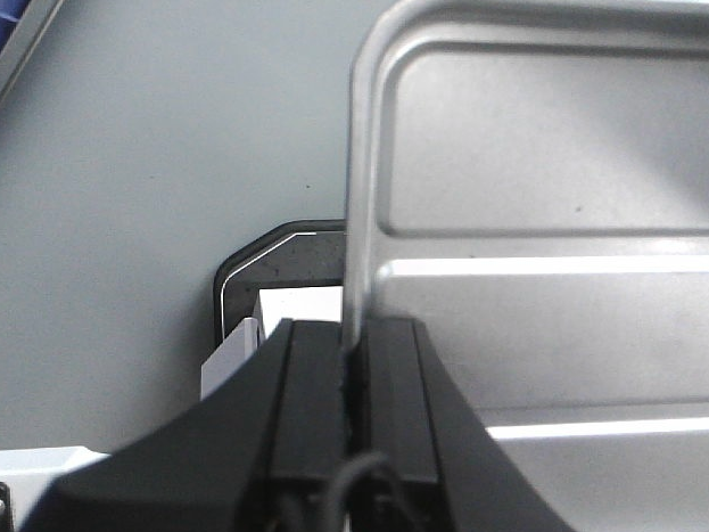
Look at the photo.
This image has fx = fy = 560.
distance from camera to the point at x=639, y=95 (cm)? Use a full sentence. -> From the viewpoint of this photo, the point at x=639, y=95 is 13.5 cm away.
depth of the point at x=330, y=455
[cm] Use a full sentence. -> The depth of the point at x=330, y=455 is 8.1 cm.
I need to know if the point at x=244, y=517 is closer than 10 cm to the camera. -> yes
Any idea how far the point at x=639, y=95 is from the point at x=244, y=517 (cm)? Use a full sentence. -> Measured in 3D, the distance from the point at x=639, y=95 to the point at x=244, y=517 is 12.8 cm.
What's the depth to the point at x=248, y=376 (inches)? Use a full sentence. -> The estimated depth of the point at x=248, y=376 from the camera is 3.8 in.
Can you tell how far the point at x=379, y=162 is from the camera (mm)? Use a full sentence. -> From the viewpoint of this photo, the point at x=379, y=162 is 127 mm away.
